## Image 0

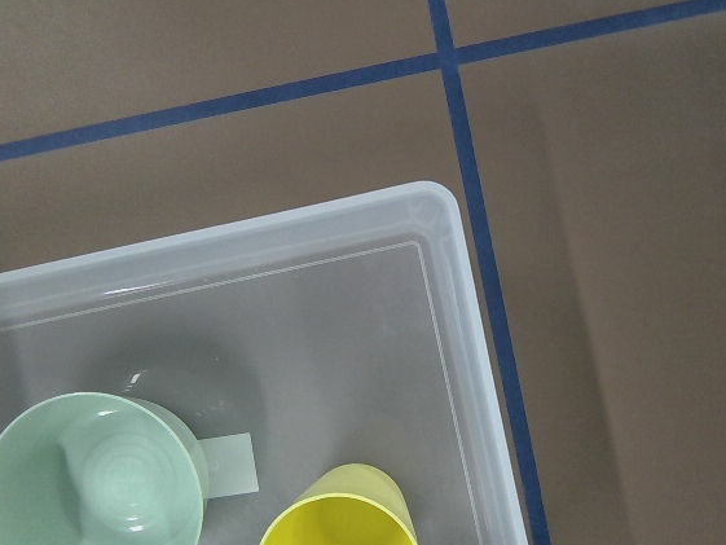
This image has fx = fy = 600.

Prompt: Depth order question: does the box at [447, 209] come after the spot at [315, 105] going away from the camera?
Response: No

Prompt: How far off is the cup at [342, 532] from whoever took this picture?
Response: Approximately 339 mm

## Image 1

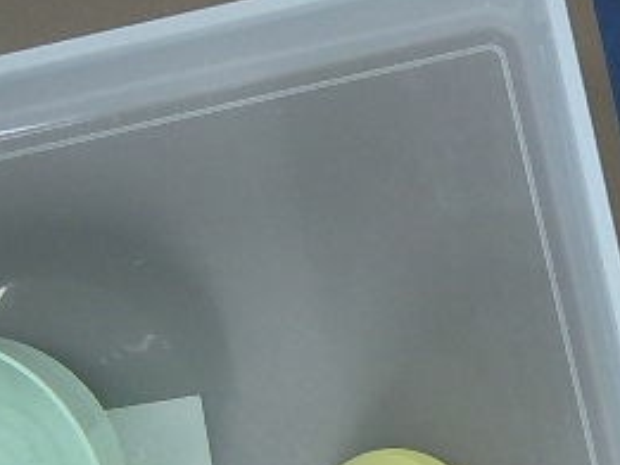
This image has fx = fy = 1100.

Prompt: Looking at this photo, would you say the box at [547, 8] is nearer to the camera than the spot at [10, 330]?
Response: Yes

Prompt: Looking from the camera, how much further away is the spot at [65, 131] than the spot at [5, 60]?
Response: Approximately 104 mm

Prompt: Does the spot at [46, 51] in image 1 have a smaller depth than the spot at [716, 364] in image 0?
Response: Yes

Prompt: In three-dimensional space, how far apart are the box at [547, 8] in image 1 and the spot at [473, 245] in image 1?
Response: Approximately 120 mm

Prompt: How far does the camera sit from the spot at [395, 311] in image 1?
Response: Approximately 359 mm

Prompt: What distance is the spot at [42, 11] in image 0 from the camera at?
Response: Approximately 372 mm

